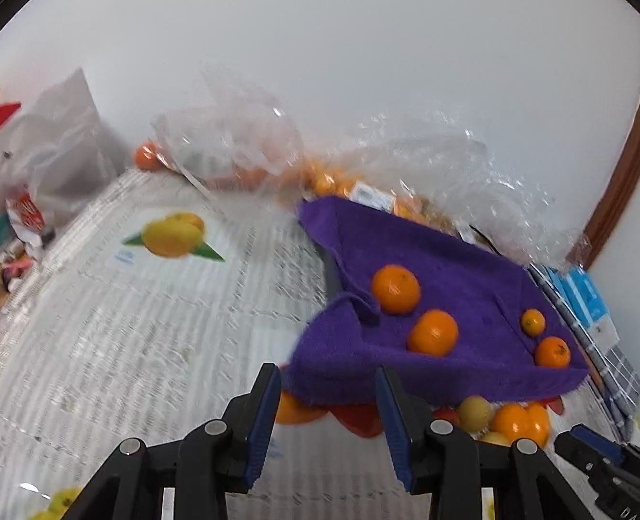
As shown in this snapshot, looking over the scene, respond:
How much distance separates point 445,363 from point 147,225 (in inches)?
10.22

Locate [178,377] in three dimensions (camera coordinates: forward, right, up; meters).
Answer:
(0.139, -0.079, -0.062)

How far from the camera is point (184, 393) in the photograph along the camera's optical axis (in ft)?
0.437

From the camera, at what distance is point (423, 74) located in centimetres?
38.4

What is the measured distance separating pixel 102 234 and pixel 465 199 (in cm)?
49.8

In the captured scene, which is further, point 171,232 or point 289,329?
point 171,232

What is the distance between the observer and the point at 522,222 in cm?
47.9

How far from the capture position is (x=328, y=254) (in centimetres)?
22.6

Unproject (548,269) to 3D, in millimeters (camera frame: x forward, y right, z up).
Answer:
(404, 401, -3)

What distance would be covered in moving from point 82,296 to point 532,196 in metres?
0.607

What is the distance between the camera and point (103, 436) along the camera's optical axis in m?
0.095

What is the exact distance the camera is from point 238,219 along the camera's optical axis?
0.286 metres

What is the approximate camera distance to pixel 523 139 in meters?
0.440

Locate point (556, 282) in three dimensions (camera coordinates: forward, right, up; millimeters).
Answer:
(394, 415, -25)

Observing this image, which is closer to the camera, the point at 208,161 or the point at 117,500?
the point at 117,500

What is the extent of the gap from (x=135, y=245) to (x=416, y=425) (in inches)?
9.22

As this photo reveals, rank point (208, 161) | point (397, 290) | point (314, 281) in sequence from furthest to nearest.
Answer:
point (208, 161) > point (314, 281) > point (397, 290)

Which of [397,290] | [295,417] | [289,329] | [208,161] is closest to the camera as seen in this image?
[295,417]

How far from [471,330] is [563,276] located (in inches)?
15.39

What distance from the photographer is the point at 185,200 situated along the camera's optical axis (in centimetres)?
28.2

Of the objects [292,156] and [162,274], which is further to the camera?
[292,156]

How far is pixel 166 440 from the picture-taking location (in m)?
0.109

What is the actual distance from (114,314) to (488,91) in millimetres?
592
